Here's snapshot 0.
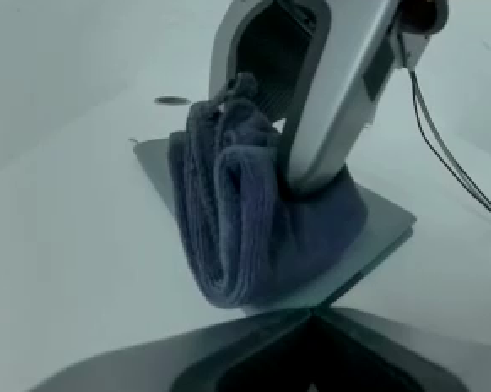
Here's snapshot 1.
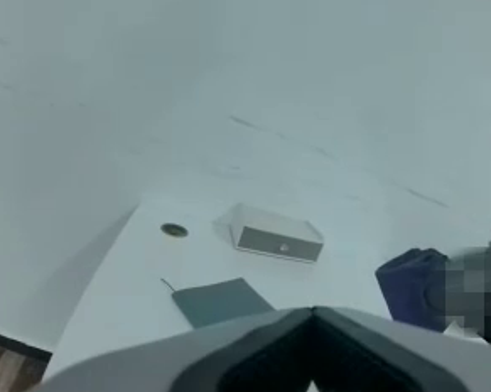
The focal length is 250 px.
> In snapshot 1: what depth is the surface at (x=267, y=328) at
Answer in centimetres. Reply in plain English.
Somewhere near 9.0 cm.
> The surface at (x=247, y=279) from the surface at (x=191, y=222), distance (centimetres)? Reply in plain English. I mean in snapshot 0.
I get 3.2 cm.
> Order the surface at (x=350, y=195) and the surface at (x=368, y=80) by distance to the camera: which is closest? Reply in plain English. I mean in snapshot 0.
The surface at (x=368, y=80) is closest.
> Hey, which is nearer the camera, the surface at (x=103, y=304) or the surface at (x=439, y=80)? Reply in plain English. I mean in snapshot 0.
The surface at (x=103, y=304), by the look of it.
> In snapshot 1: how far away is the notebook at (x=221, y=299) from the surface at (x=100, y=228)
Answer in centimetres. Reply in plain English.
About 51.1 cm, straight-line.
